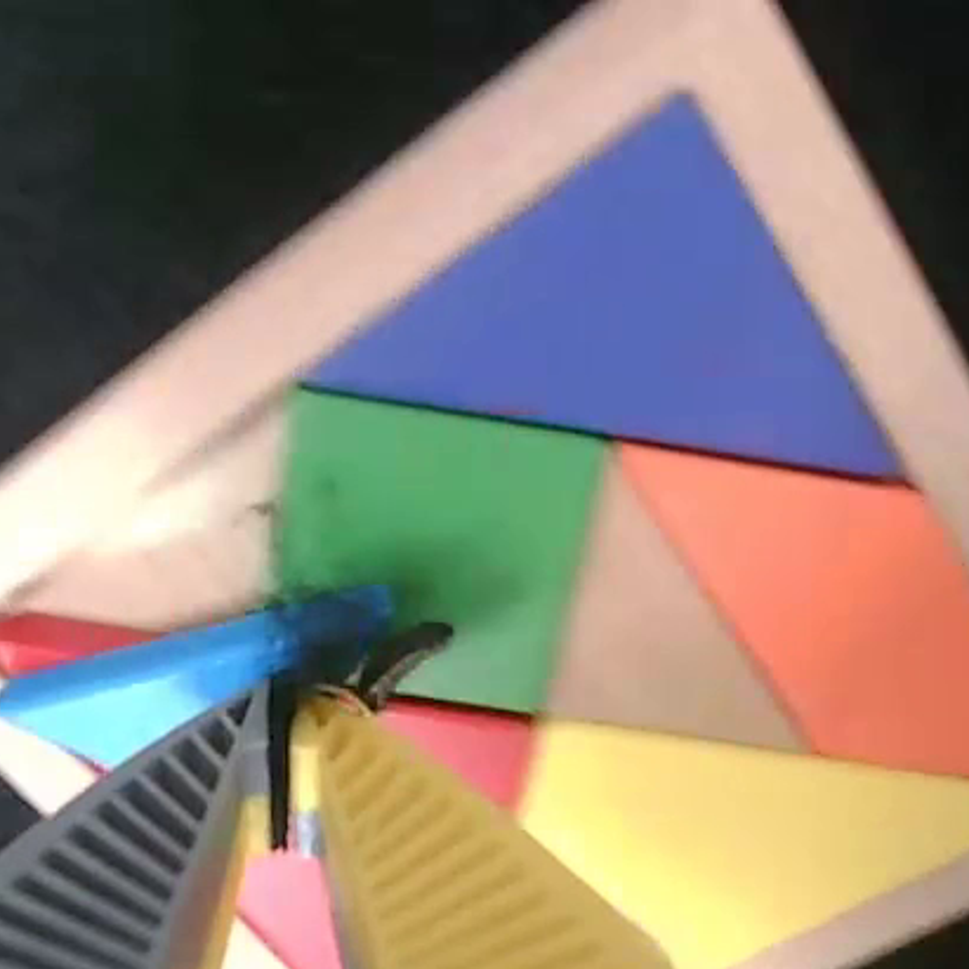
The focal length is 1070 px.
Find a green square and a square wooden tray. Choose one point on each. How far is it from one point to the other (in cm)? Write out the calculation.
Green square: pixel (442, 555), depth: about 12.0 cm
Square wooden tray: pixel (76, 501), depth: about 12.0 cm
Offset in the image plane: about 4.1 cm
Depth offset = 12.0 - 12.0 = 0.0 cm
Distance = sqrt(offset in the image plane^2 + depth offset^2) = sqrt(4.1^2 + 0.0^2) = 4.1 cm
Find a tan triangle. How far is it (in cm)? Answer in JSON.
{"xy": [666, 649], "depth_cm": 12.5}
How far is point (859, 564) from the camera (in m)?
0.120
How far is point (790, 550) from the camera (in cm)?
11.9
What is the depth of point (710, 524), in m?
0.118
